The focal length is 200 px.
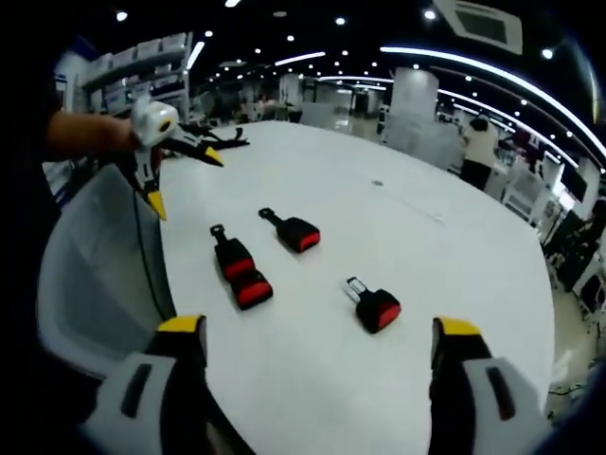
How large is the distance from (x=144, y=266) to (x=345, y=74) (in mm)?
6576

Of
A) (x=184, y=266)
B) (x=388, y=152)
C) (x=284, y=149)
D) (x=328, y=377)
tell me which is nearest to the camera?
(x=328, y=377)

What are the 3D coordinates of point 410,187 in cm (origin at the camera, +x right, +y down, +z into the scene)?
(35.1, -15.7, 62.6)

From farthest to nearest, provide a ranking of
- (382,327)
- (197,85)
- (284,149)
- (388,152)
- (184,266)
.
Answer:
1. (197,85)
2. (388,152)
3. (284,149)
4. (184,266)
5. (382,327)

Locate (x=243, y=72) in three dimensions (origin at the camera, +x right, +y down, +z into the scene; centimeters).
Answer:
(-199.1, -482.9, 439.9)

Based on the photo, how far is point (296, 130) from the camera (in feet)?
4.364

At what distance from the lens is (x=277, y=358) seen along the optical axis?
0.655 feet

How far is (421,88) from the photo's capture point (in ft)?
11.388

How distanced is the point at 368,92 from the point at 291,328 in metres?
5.958

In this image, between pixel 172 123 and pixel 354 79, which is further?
pixel 354 79

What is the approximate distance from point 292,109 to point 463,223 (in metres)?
5.203

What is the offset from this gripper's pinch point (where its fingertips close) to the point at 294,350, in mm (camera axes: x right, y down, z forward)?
(-23, 79, 85)

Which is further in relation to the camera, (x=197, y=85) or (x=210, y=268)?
(x=197, y=85)

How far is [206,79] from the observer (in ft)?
13.083

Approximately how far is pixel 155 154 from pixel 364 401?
48.3 cm

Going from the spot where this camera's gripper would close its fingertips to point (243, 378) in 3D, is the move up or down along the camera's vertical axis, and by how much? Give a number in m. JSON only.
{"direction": "down", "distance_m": 0.103}

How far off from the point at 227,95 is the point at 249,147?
5.330m

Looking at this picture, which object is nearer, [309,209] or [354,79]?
[309,209]

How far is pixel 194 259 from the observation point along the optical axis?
31.1cm

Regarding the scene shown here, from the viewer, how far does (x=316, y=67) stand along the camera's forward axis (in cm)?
467.2

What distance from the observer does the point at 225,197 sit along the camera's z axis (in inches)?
19.06

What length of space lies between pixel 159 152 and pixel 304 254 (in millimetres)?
335

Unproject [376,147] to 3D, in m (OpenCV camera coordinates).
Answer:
(0.395, -0.503, 1.069)

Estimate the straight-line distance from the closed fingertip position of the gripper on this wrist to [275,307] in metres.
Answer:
0.146

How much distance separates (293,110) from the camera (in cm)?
447.3

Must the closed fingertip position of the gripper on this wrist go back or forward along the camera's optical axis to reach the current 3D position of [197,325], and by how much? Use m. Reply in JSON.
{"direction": "back", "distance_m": 0.039}

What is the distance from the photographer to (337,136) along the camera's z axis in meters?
1.197
